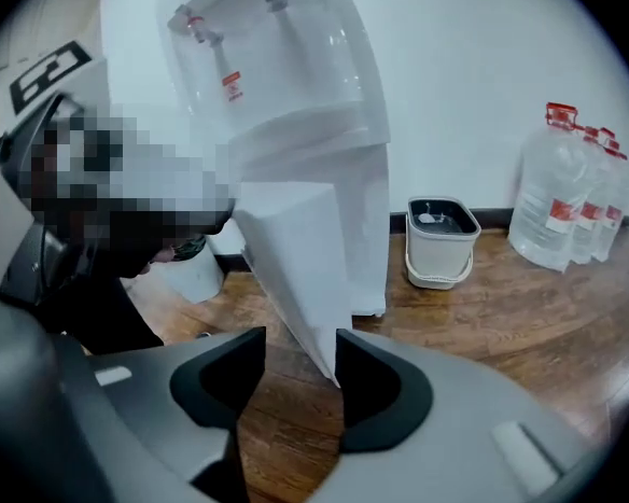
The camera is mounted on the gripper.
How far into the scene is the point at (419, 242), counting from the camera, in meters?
0.344 meters from the camera.
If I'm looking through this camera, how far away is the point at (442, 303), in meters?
Depth: 0.364 meters.
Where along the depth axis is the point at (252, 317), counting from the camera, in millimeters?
About 478 millimeters from the camera.
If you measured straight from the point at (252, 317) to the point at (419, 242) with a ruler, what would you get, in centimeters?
Somewhere around 51.6 centimeters.
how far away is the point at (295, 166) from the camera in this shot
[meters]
Close to 0.207 meters.
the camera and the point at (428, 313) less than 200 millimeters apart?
No
